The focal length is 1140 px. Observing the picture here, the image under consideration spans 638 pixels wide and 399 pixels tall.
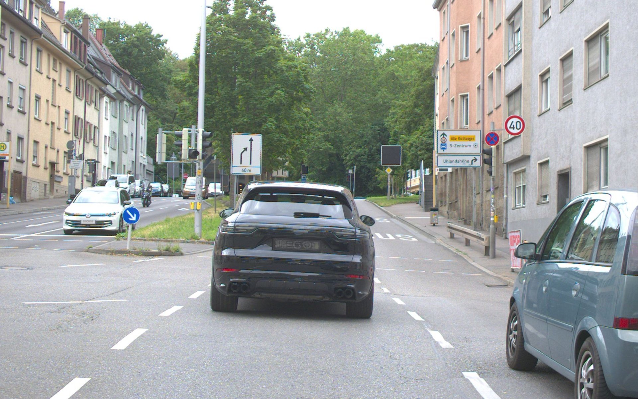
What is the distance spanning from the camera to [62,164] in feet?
256

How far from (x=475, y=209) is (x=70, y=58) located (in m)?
37.7

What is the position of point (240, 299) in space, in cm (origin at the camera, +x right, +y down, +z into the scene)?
(-87, 118, 1303)

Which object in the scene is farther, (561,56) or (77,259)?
(561,56)

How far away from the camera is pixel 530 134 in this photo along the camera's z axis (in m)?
31.9

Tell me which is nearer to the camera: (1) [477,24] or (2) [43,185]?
(1) [477,24]

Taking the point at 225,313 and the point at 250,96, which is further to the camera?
the point at 250,96

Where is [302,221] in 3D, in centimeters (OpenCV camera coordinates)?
(-16, 29, 1286)

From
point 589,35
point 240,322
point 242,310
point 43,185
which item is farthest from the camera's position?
point 43,185

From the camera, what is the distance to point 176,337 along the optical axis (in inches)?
432

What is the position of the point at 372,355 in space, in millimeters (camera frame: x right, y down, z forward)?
(519, 1479, 10618)

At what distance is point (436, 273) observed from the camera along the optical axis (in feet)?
90.3

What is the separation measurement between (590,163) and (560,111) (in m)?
4.09

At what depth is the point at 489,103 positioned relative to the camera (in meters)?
48.5

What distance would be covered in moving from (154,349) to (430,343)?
3.00m

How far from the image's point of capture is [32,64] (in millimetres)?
69316

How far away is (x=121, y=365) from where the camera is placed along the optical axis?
29.9 feet

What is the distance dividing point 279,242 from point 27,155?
59141mm

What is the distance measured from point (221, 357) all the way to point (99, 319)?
3.00m

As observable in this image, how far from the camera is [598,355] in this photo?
7215 mm

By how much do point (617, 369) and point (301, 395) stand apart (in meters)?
2.53

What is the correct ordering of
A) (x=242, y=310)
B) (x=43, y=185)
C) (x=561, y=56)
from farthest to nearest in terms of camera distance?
(x=43, y=185) → (x=561, y=56) → (x=242, y=310)

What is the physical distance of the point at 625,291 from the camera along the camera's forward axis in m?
6.76
